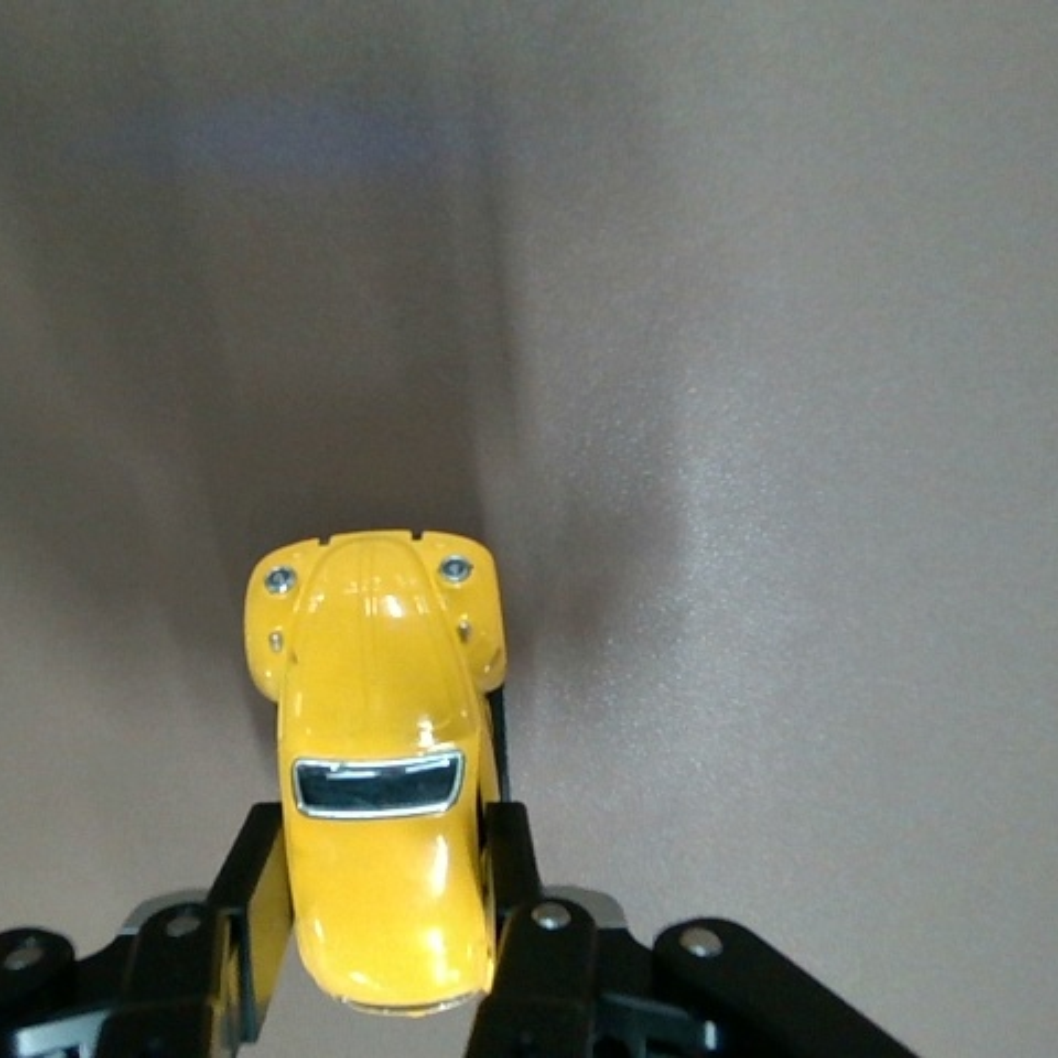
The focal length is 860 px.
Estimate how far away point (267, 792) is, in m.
0.188
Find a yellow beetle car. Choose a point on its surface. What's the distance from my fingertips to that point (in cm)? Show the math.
Where the fingertips would meet: at (390, 843), depth ≈ 16.4 cm
Yellow beetle car: at (375, 629), depth ≈ 13.9 cm
Forward = object depth - fingertip depth = 13.9 - 16.4 = -2.5 cm
Right of the fingertips ≈ -0.1 cm
Down from the fingertips ≈ -4.4 cm
Straight-line distance = sqrt(forward^2 + right^2 + down^2) = sqrt((-2.5)^2 + (-0.1)^2 + (-4.4)^2) = 5.1 cm
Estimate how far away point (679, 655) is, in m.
0.173
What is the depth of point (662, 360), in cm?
15.8
